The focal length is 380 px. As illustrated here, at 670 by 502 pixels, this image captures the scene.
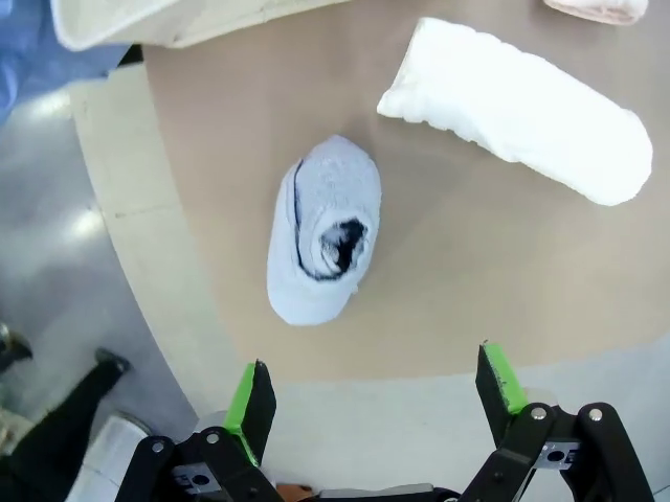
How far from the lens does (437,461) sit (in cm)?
187.1

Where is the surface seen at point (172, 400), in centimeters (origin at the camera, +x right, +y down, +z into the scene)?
(-95.6, 85.2, 199.8)

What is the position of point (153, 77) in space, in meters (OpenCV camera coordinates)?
(-0.176, -0.174, 0.313)

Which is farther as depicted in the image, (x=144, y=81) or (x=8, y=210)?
(x=8, y=210)

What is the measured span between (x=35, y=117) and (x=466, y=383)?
2346mm

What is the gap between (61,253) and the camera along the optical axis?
164.1 cm

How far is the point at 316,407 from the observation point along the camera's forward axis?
5.802 ft

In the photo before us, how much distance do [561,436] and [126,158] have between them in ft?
5.148

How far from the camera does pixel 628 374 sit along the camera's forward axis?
138.7cm

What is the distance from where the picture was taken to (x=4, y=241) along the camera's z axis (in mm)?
1718

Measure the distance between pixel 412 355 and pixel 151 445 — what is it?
36.4 centimetres

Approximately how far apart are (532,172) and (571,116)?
9.6 centimetres

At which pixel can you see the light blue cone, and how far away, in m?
[319, 241], 0.162 m

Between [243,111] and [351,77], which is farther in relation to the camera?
[243,111]

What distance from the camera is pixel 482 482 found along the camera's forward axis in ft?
0.232

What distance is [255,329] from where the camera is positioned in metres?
0.437

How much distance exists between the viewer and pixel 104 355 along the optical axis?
195.2 cm

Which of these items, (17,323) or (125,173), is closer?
(125,173)
